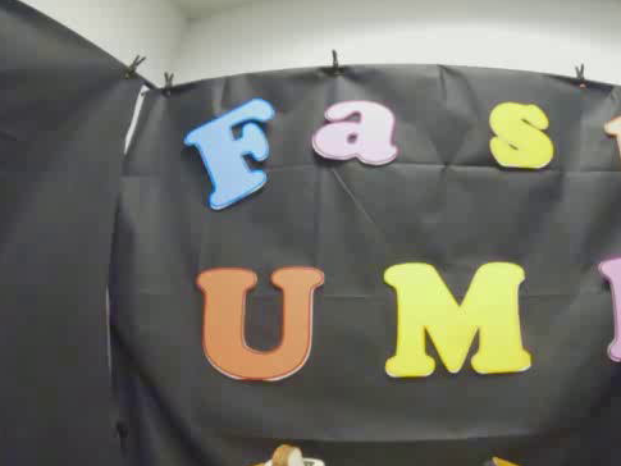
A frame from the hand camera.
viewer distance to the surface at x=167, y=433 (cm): 91.9
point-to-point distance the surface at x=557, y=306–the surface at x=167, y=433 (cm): 105.7
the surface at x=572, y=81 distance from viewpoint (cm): 116.7
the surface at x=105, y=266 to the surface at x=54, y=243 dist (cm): 17.1
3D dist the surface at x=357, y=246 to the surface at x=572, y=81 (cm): 102.8
